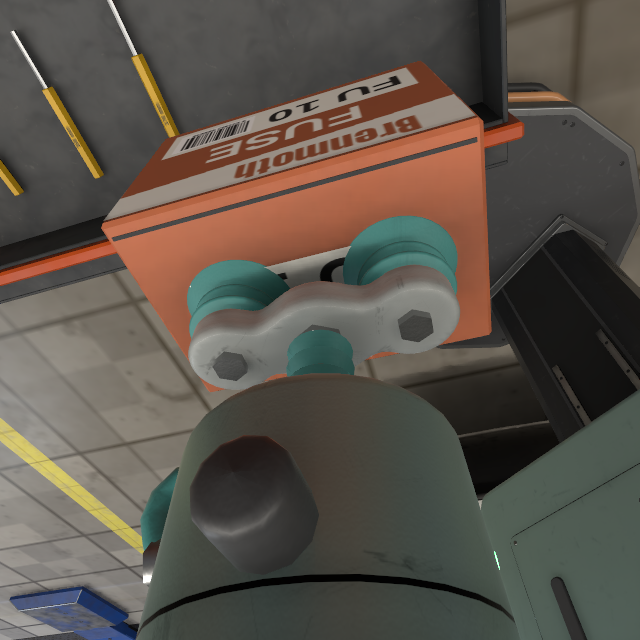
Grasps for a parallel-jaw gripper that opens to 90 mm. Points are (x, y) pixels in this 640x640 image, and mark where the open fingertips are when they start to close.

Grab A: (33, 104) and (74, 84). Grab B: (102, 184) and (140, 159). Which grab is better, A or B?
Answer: A

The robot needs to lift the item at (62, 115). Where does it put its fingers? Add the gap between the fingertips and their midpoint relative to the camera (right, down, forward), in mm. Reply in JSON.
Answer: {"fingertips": [[49, 114], [76, 105]], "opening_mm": 34, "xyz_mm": [-278, -227, 481]}

